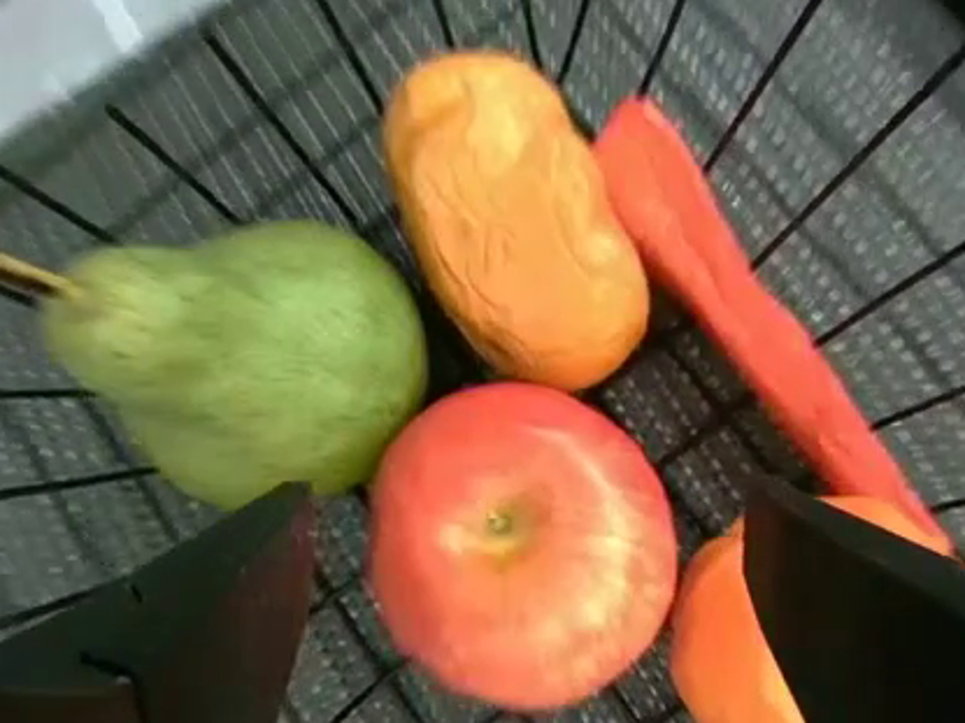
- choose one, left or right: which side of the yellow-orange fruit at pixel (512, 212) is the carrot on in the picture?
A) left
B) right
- B) right
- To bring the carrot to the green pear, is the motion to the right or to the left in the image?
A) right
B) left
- B) left
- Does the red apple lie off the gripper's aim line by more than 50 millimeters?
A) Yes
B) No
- B) No
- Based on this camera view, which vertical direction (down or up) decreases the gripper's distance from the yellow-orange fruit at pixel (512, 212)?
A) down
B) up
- B) up
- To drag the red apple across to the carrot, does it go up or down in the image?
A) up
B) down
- A) up
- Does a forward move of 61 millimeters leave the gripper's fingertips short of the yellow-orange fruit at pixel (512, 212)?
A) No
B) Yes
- B) Yes
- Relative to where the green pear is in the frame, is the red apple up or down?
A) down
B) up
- A) down
